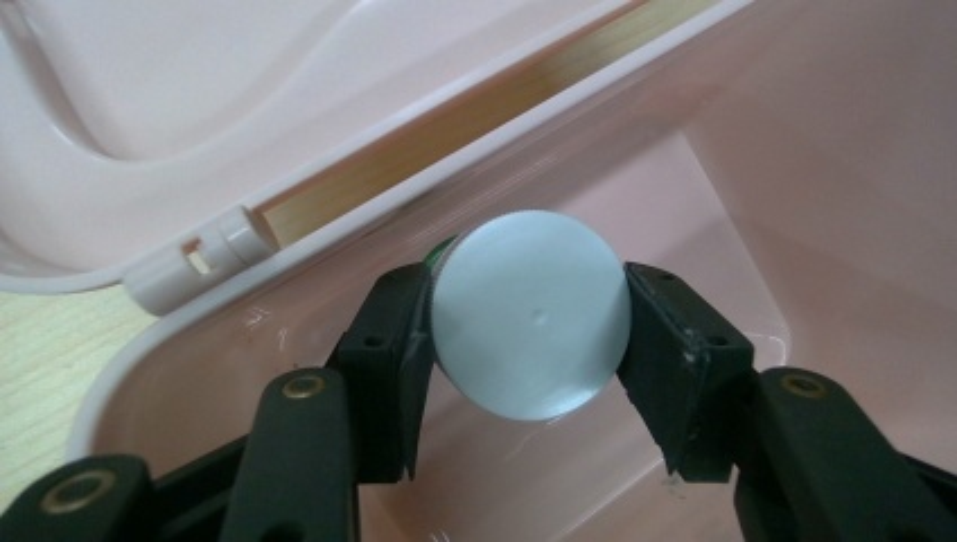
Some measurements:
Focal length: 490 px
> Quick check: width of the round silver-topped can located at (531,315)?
0.038 metres
